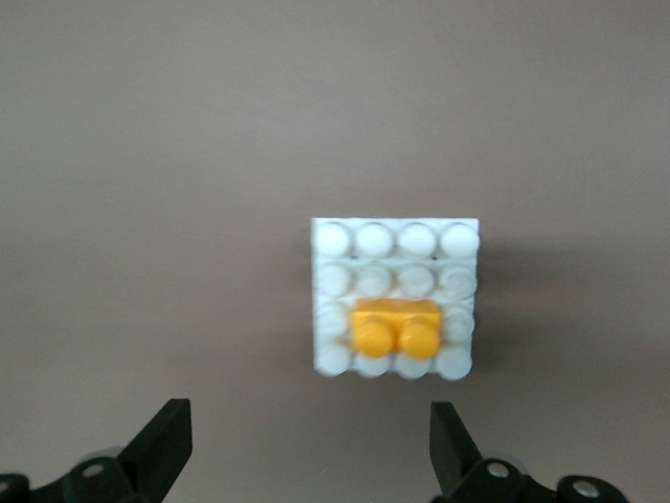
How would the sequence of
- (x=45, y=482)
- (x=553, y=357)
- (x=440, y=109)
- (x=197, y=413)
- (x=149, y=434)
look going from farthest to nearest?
1. (x=45, y=482)
2. (x=197, y=413)
3. (x=553, y=357)
4. (x=440, y=109)
5. (x=149, y=434)

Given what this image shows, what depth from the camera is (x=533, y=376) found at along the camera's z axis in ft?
1.087

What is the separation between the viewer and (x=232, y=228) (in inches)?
13.07

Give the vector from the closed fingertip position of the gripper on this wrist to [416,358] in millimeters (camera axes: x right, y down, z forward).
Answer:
(66, 11, 126)

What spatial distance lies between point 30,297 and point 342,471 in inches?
12.79

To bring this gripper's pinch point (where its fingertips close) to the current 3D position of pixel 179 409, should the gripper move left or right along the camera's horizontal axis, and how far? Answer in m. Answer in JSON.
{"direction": "left", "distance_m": 0.044}

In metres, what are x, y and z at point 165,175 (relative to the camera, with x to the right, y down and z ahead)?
(-0.140, -0.065, 0.328)

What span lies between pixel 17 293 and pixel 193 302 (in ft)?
0.550

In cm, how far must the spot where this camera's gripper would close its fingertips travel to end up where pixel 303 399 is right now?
20.5

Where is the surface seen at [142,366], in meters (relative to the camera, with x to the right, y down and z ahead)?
(-0.178, 0.100, 0.368)

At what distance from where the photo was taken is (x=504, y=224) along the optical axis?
309 millimetres

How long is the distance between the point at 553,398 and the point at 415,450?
0.125 metres

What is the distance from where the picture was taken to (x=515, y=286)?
0.318m

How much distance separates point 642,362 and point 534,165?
18.1cm

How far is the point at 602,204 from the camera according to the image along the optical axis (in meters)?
0.299

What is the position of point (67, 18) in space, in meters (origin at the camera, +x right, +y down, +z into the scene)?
(-0.209, -0.183, 0.311)

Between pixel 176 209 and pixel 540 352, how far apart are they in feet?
1.048

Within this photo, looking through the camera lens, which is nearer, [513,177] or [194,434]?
[513,177]

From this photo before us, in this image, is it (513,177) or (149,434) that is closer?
(149,434)

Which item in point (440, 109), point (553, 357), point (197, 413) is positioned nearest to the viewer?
point (440, 109)

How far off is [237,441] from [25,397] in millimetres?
211

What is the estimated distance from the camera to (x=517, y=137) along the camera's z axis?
0.296m

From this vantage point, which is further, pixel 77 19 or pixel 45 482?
pixel 45 482

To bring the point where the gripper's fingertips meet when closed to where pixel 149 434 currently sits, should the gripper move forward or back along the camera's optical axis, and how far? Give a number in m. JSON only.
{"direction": "back", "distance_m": 0.042}

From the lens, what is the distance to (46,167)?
0.337 metres

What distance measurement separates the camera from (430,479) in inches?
14.19

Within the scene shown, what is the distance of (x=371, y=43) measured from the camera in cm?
29.2
